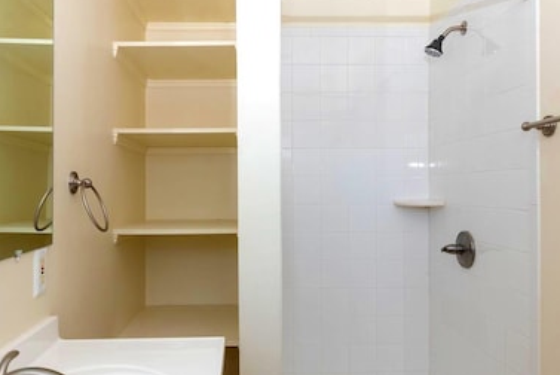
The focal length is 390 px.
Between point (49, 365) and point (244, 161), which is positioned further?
point (244, 161)

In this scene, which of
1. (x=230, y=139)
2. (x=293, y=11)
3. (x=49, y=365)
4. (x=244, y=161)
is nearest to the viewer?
(x=49, y=365)

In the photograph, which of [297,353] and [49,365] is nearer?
[49,365]

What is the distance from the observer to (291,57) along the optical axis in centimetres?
223

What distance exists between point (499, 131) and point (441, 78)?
0.60 m

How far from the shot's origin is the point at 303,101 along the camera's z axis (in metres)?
2.22

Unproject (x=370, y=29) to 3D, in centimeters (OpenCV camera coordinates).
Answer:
(50, -90, 226)

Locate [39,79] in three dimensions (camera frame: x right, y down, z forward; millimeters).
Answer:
(-668, -298, 1050)

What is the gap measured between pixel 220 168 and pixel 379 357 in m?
1.39

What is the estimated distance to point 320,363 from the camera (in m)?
2.22

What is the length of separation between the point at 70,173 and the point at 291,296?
1.40 m

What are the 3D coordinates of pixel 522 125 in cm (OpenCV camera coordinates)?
(85, -22, 145)

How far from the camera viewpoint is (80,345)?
1.08 m

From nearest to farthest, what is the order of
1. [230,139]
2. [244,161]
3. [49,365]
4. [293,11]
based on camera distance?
[49,365] < [244,161] < [230,139] < [293,11]

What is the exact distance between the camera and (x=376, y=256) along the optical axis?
7.41 feet

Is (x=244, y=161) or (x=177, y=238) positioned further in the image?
(x=177, y=238)

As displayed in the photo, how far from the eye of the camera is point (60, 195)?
117 centimetres

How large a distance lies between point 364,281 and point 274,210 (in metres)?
1.22

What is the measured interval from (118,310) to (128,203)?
0.49m

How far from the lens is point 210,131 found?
162 cm

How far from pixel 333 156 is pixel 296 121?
0.29m

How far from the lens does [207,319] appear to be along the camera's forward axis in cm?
193

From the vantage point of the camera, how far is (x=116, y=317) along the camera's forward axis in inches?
65.2
